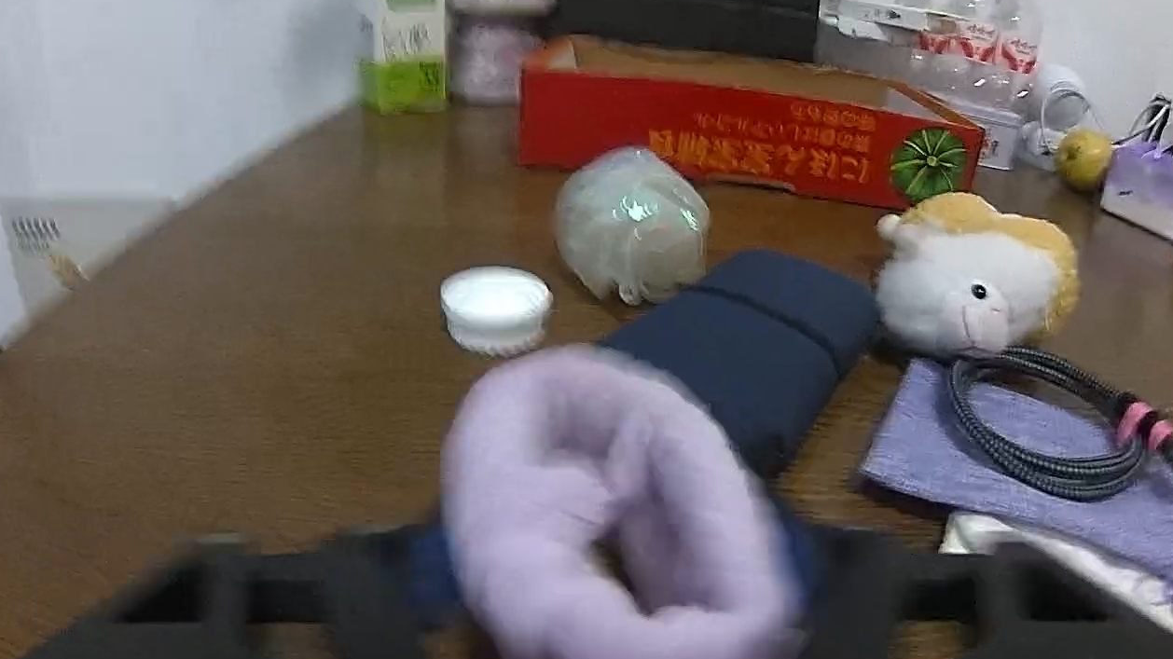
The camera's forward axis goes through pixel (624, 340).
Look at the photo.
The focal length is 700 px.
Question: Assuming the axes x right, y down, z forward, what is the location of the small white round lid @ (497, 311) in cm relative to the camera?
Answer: [-4.4, -0.5, 25.7]

